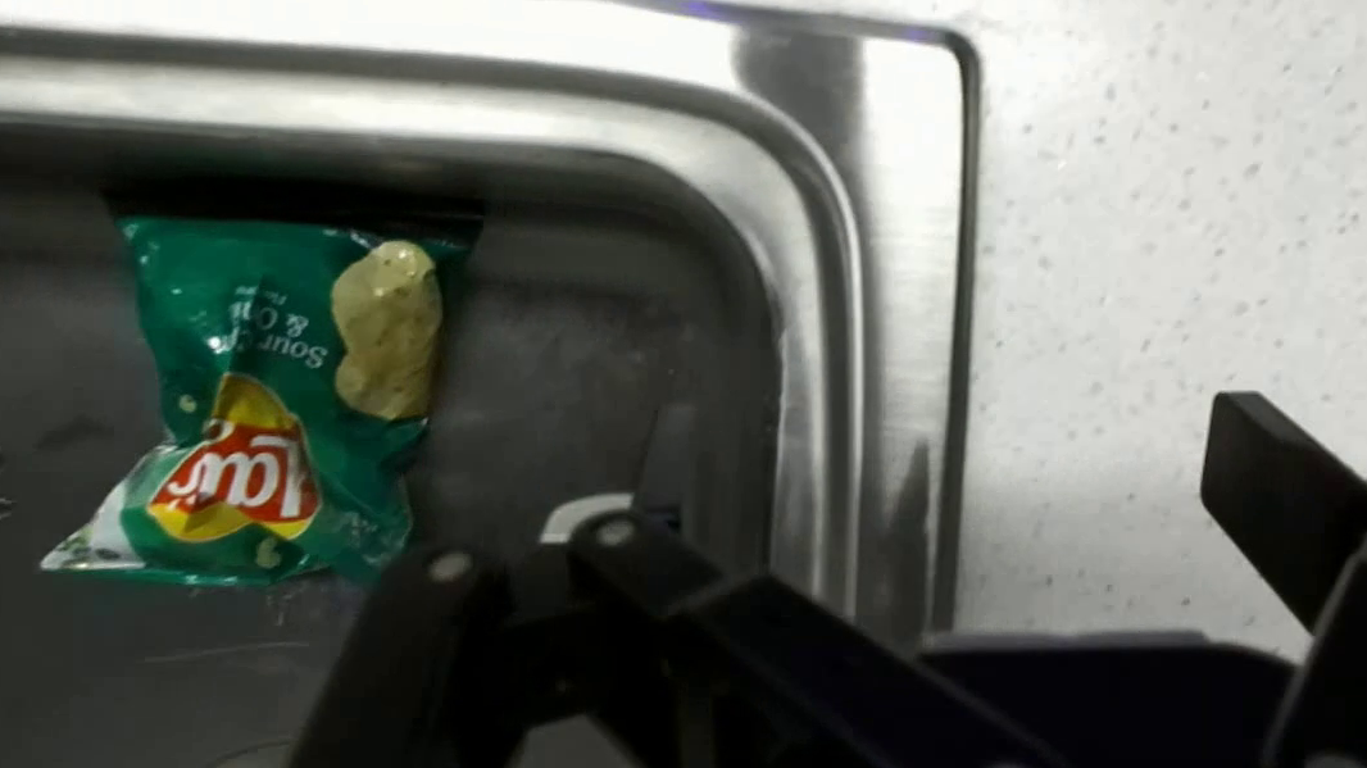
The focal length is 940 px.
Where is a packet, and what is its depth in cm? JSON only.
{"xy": [289, 308], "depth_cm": 30.7}
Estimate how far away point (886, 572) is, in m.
0.253
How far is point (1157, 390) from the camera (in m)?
0.257
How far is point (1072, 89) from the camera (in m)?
0.249
